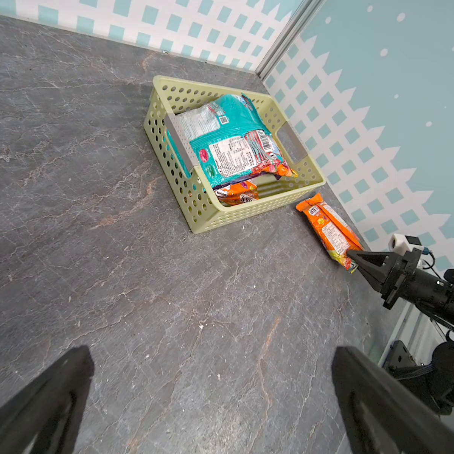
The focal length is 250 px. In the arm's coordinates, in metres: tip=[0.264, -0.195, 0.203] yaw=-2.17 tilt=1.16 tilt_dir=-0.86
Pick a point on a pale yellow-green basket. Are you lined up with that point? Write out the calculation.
Pale yellow-green basket: pixel (178, 95)
Going straight down, the gripper lands at: (104, 393)
Error right in the picture ≈ 0.016 m
Error up in the picture ≈ 0.365 m
Picture right, in the arm's axes = (cos(yaw), sin(yaw)) = (cos(-2.17), sin(-2.17)) = (-0.564, -0.826)
Picture up, in the arm's axes = (-sin(yaw), cos(yaw)) = (0.826, -0.564)
Move = error right × picture right + error up × picture up = 0.016 × (-0.564, -0.826) + 0.365 × (0.826, -0.564) = (0.292, -0.219) m
Target = tip + move = (0.264, -0.195) + (0.292, -0.219) = (0.556, -0.414) m
Distance to move = √(0.292² + (-0.219)²) = 0.365 m
Lined up (within 0.02 m)? 0.365 ≥ 0.02, so no
